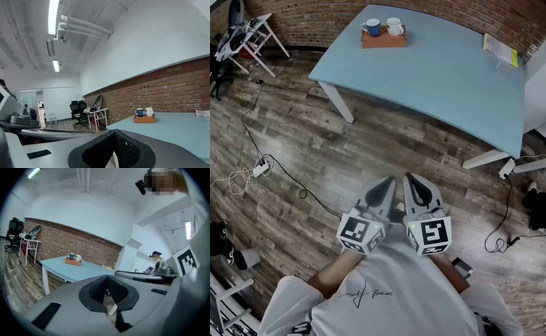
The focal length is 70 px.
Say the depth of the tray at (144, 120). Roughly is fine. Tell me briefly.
Its depth is about 0.7 m.

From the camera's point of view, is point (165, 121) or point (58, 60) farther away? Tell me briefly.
Point (58, 60) is farther.

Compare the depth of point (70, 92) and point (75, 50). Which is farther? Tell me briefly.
Point (70, 92), I'd say.

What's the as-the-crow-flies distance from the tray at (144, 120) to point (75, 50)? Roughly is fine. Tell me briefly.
Just about 3.3 m.

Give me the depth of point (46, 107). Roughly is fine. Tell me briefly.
The depth is 3.6 m.

